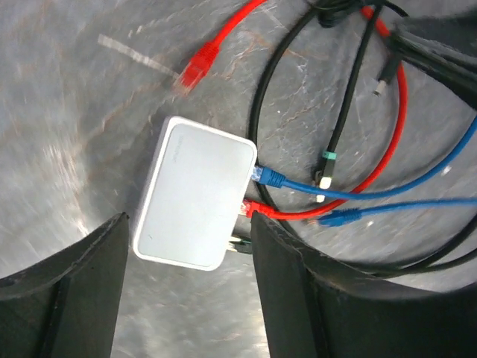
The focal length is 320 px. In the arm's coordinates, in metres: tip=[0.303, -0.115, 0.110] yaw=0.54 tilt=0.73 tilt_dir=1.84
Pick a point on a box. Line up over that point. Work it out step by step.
Box: at (188, 225)
Spot straight below the gripper: (164, 186)
Error right in the picture: about 0.017 m
Error up in the picture: about -0.030 m
Picture right, in the arm's axes = (cos(yaw), sin(yaw)) = (cos(0.54), sin(0.54)) = (0.858, 0.514)
Picture up, in the arm's axes = (-sin(yaw), cos(yaw)) = (-0.514, 0.858)
Move = error right * picture right + error up * picture up = 0.017 * (0.858, 0.514) + (-0.030) * (-0.514, 0.858) = (0.030, -0.017) m
Goal = tip + move = (0.303, -0.115) + (0.030, -0.017) = (0.333, -0.132) m
Length of the move = sqrt(0.030^2 + (-0.017)^2) = 0.034 m
Lined up to begin with (within 0.02 m)? 0.034 >= 0.02, so no
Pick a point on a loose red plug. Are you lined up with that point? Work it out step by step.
Loose red plug: at (199, 66)
Spot straight below the gripper: (164, 186)
Error right in the picture: about 0.026 m
Error up in the picture: about 0.081 m
Picture right, in the arm's axes = (cos(yaw), sin(yaw)) = (cos(0.54), sin(0.54)) = (0.858, 0.514)
Picture up, in the arm's axes = (-sin(yaw), cos(yaw)) = (-0.514, 0.858)
Move = error right * picture right + error up * picture up = 0.026 * (0.858, 0.514) + 0.081 * (-0.514, 0.858) = (-0.019, 0.083) m
Goal = tip + move = (0.303, -0.115) + (-0.019, 0.083) = (0.284, -0.032) m
Length of the move = sqrt((-0.019)^2 + 0.083^2) = 0.085 m
Lined up (within 0.02 m)? 0.085 >= 0.02, so no
